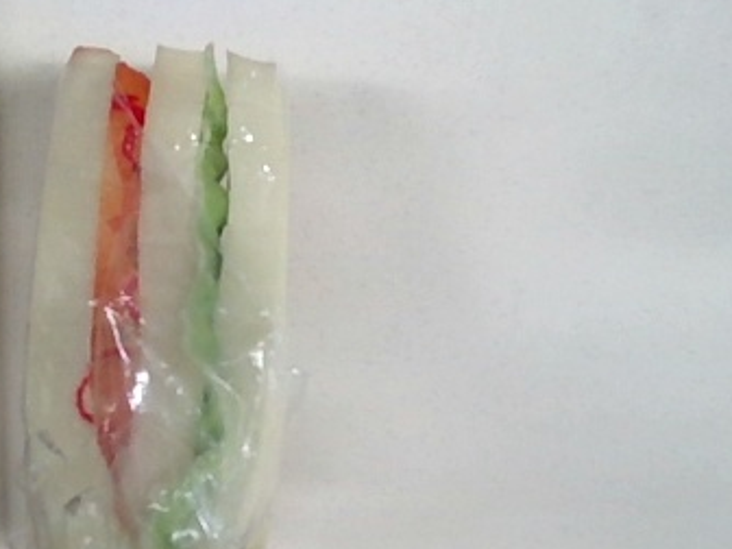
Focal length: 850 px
Operator: Which one is less deep in the scene, the point at (399, 273) or the point at (188, 371)?
Robot: point at (188, 371)
Operator: Which one is less deep in the scene, the point at (192, 184) or the point at (334, 77)?
Robot: point at (192, 184)
Operator: Which one is less deep in the scene, the point at (517, 133) or the point at (203, 519)?
Robot: point at (203, 519)
Operator: Find the distance between the point at (706, 103) and the camera. I need it in millimetres. Leave out the unit.
Robot: 267
